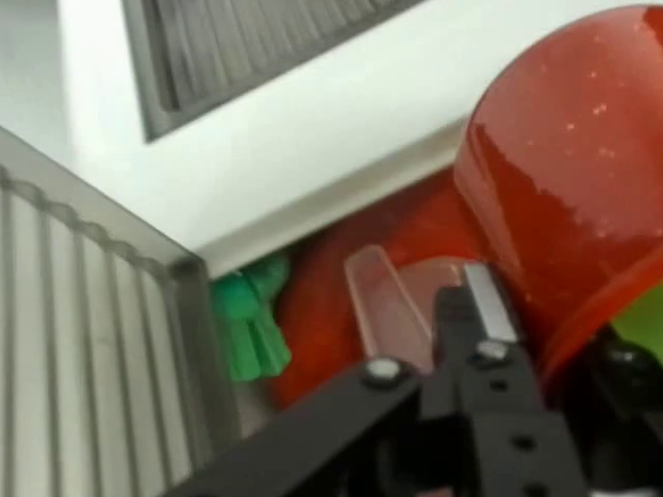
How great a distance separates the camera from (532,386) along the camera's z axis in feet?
0.383

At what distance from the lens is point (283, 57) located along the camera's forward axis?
30.5 centimetres

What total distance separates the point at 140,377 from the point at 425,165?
112 millimetres

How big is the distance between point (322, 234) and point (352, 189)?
0.032 meters

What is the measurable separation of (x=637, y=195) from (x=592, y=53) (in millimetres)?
43

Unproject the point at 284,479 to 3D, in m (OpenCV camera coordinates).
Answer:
(-0.006, 0.029, 0.097)

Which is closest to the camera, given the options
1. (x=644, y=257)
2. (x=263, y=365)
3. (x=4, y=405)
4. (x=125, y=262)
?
(x=644, y=257)

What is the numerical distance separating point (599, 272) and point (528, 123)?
0.045m

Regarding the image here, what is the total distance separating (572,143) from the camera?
14.8 cm

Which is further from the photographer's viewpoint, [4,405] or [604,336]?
[4,405]

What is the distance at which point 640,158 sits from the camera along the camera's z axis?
135 millimetres

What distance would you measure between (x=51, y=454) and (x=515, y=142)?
0.124 metres

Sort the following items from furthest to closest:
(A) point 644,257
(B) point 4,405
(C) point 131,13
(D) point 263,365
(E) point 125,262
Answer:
1. (C) point 131,13
2. (D) point 263,365
3. (E) point 125,262
4. (B) point 4,405
5. (A) point 644,257

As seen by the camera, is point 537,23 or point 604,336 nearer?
point 604,336

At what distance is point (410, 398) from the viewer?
0.114m

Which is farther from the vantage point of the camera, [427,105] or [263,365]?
[263,365]

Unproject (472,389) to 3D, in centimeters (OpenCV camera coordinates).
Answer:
(2.2, 2.2, 11.8)

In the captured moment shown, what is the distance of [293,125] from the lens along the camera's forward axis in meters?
0.278

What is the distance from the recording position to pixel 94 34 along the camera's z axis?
36.9 centimetres

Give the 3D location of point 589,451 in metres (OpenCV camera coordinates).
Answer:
(0.043, 0.034, 0.125)

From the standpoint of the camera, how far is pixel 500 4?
26.9 centimetres

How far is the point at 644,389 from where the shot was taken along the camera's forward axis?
11.7cm

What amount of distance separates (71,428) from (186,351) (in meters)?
0.057
